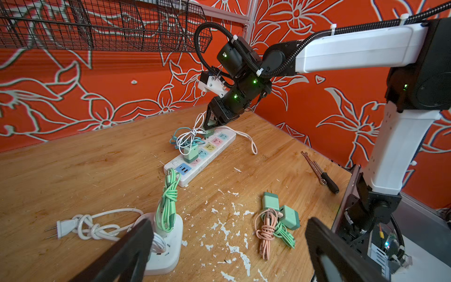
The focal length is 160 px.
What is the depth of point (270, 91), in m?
0.372
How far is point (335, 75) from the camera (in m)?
0.656
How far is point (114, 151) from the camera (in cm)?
49.9
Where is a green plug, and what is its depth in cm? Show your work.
Location: (290, 218)
Opposite edges: (285, 225), (294, 210)
Size in pixels = sqrt((294 - 285)^2 + (225 - 210)^2) = 17 px
True size ≈ 4.4 cm
Depth = focal length * true size / size in pixels = 160 * 4.4 / 17 = 41.4 cm
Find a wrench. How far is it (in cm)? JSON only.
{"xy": [323, 182], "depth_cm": 56.2}
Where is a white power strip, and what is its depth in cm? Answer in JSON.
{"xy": [223, 137], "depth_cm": 61.1}
